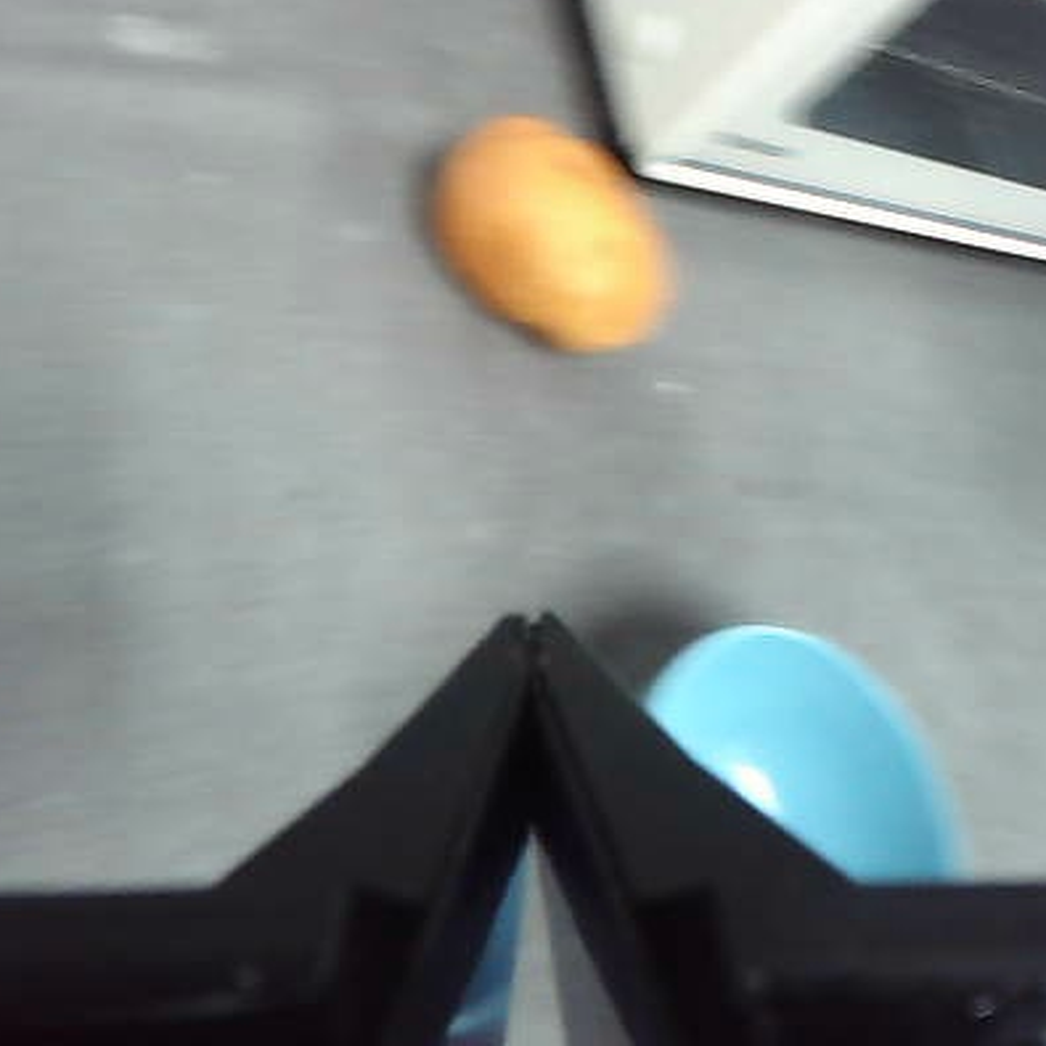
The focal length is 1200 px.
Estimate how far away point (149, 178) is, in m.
0.39
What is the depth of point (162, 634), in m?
0.33
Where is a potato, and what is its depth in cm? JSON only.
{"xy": [552, 231], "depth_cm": 41.4}
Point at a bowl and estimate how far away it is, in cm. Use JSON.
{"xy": [814, 748], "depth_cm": 39.5}
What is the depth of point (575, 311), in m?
0.43
